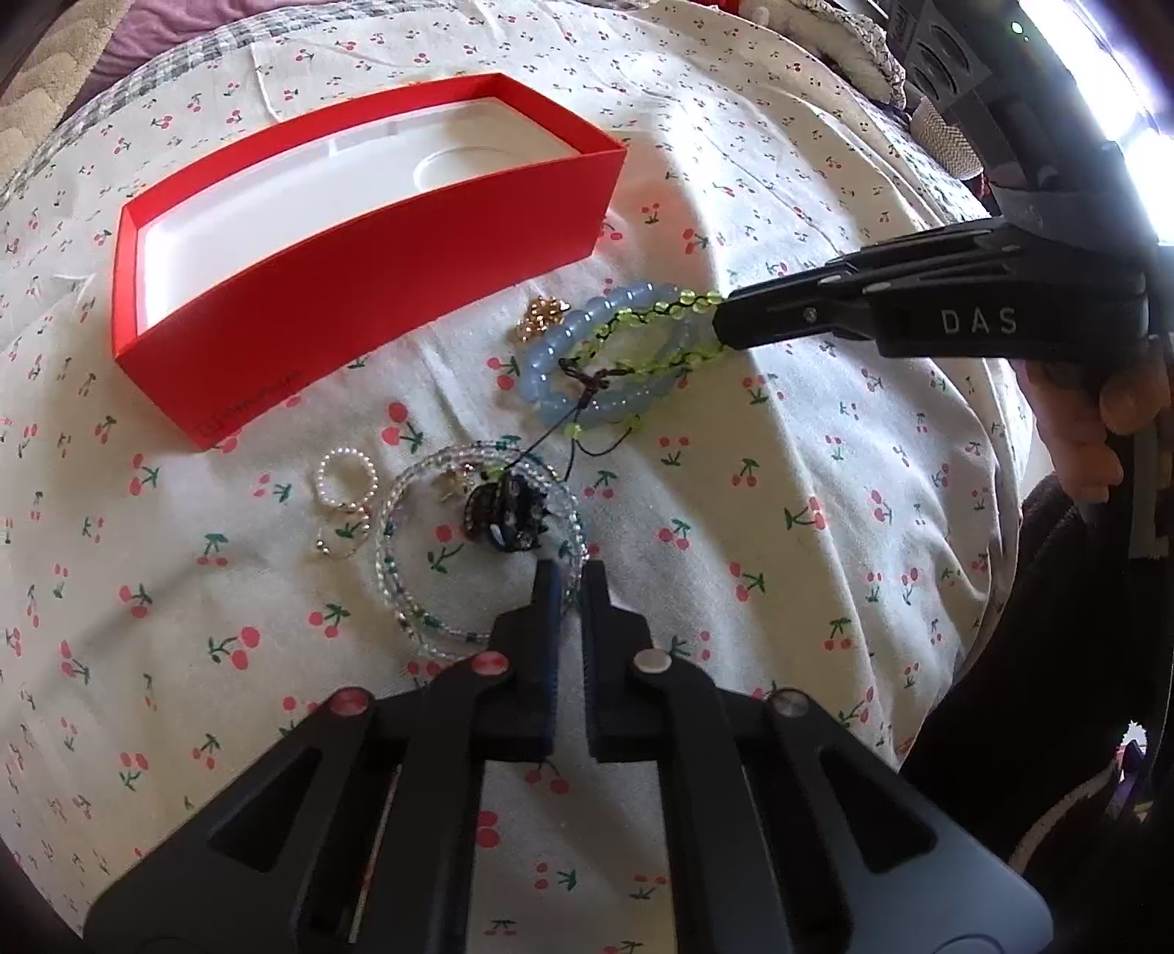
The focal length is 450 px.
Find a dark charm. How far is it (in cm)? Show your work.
Position in the image: (503, 511)
Endpoints: (471, 494), (545, 531)
Size in pixels = √((545 - 471)² + (531 - 494)²) = 83 px
Real size ≈ 2.4 cm
Depth = focal length · real size / size in pixels = 450 · 2.4 / 83 = 13.0 cm
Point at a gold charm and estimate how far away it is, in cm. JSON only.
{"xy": [544, 312], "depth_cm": 16.9}
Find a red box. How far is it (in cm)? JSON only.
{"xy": [218, 352], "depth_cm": 9.6}
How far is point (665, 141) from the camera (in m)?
0.215
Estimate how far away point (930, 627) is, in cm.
14.8
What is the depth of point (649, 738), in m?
0.065
